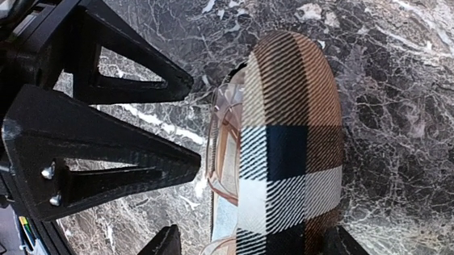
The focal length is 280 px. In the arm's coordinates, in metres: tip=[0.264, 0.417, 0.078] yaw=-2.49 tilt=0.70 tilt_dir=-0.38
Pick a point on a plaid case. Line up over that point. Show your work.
Plaid case: pixel (292, 140)
Spot straight below the gripper: (252, 241)
Gap right in the image: about 0.019 m
Gap up in the image: about 0.037 m
Image right, in the arm's axes = (cos(yaw), sin(yaw)) = (cos(-2.49), sin(-2.49)) = (-0.795, -0.606)
Image up, in the arm's axes = (-sin(yaw), cos(yaw)) = (0.606, -0.795)
Move = gap right * image right + gap up * image up = 0.019 * (-0.795, -0.606) + 0.037 * (0.606, -0.795) = (0.007, -0.041) m
Goal = tip + move = (0.264, 0.417) + (0.007, -0.041) = (0.271, 0.376) m
Distance to move = sqrt(0.007^2 + (-0.041)^2) = 0.042 m
Lined up before moving (within 0.02 m)? 0.042 >= 0.02, so no
